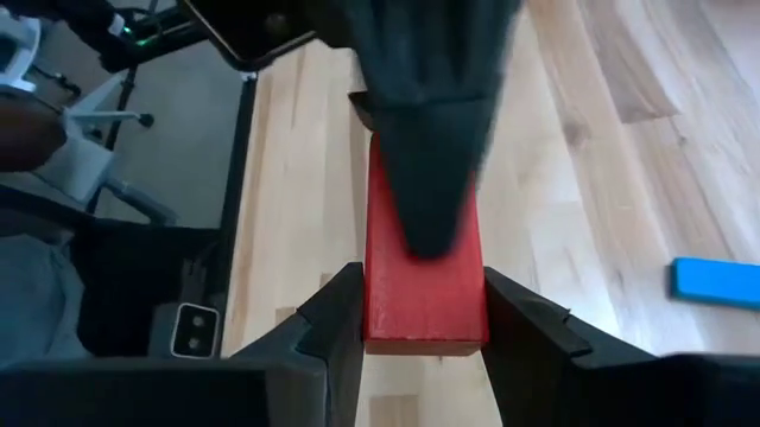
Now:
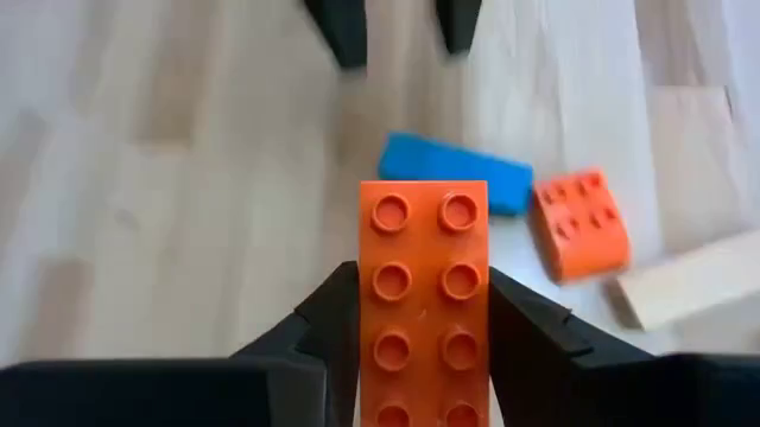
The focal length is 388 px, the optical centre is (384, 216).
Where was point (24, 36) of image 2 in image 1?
[307, 213]
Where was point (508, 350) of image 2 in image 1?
on the gripper
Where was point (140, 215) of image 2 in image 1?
hidden
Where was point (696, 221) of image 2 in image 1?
out of view
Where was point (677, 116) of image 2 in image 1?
out of view
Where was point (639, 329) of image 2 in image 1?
out of view
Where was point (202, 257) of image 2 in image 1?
hidden
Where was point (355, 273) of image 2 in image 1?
on the gripper
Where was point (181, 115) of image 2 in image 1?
hidden
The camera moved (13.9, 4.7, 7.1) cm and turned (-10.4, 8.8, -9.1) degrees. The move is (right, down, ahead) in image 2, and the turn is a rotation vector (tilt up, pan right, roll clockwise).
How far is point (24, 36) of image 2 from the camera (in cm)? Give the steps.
Same point in image 1: (307, 213)
Lens distortion: small
With the camera's turn undone = (307, 213) rotated by (10.4, -8.8, 9.1) degrees = (248, 122)
Parallax in x = 248 − 24 = 224 px
Pixels from centre = 248 − 384 = -136 px
Depth = (focal length × move right − pixels from centre × move ahead) / parallax = (388 × 13.9 − (-136) × 7.1) / 224 = (5393.2 − (-965.6)) / 224 = 6358.8 / 224 = 28.4 cm
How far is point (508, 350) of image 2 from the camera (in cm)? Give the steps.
Same point in image 1: it moves with the camera, so can't triangulate
Depth by eye ≈ 8.3 cm
